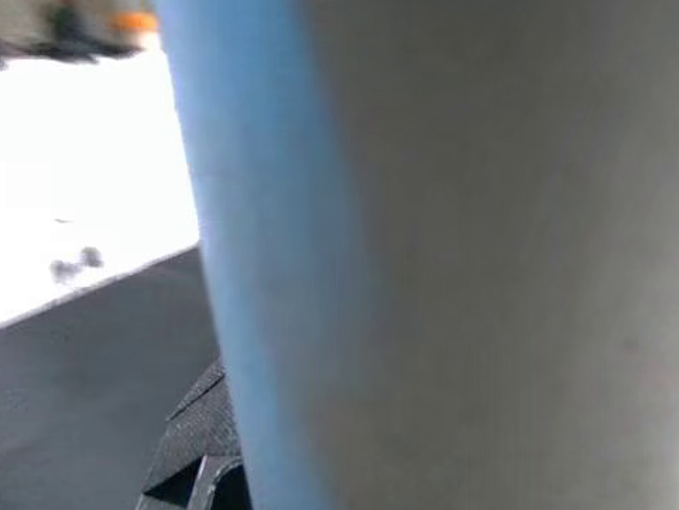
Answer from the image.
Which one is closer up, the leg at 480,216 or the spot at 109,408? leg at 480,216
How far from the camera would you say the spot at 524,479 is, in mm? Leave out the unit. 52
what depth is the spot at 621,222 at
[mm] Leave out the unit. 40
